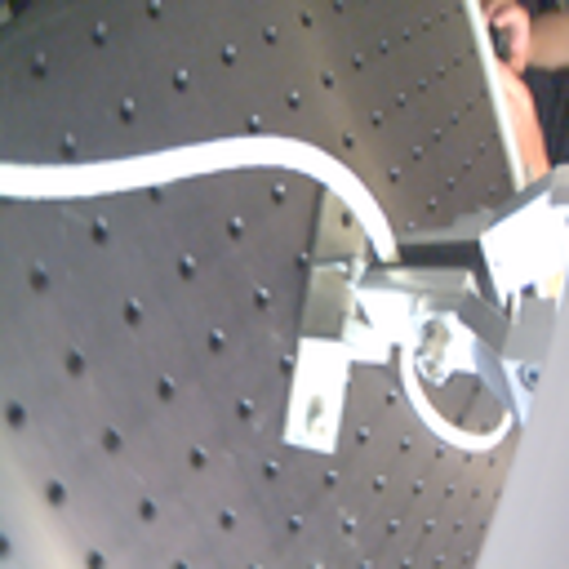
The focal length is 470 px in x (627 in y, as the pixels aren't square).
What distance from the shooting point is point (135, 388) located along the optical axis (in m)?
0.163

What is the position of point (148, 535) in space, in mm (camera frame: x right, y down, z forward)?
(-50, 72, 163)

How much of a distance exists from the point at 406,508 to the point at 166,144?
0.638ft

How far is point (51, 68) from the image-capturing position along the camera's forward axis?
0.147m

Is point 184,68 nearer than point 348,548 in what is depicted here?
Yes

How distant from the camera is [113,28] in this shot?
16.1 cm

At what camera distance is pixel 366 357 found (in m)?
0.190

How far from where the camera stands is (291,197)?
8.16 inches

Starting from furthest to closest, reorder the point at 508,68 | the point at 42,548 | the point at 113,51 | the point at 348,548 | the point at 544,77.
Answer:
the point at 544,77
the point at 508,68
the point at 348,548
the point at 113,51
the point at 42,548

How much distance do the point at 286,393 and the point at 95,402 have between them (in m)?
0.083

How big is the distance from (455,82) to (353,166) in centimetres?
11.8

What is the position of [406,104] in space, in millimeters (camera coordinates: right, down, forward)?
(74, -79, 259)

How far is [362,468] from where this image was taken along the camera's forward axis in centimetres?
22.8

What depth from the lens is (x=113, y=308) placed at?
0.524 ft

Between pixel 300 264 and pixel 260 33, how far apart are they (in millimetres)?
82

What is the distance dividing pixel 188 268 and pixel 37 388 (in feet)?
0.220

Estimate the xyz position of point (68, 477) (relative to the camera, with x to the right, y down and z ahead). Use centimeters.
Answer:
(-7.4, 5.1, 14.7)

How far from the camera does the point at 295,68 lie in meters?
0.211

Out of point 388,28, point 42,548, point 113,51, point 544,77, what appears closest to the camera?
point 42,548

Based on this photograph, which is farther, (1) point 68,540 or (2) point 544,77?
(2) point 544,77

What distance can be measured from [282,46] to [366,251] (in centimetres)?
8.6

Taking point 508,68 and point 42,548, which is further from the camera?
point 508,68

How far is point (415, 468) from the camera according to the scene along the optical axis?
0.831 feet
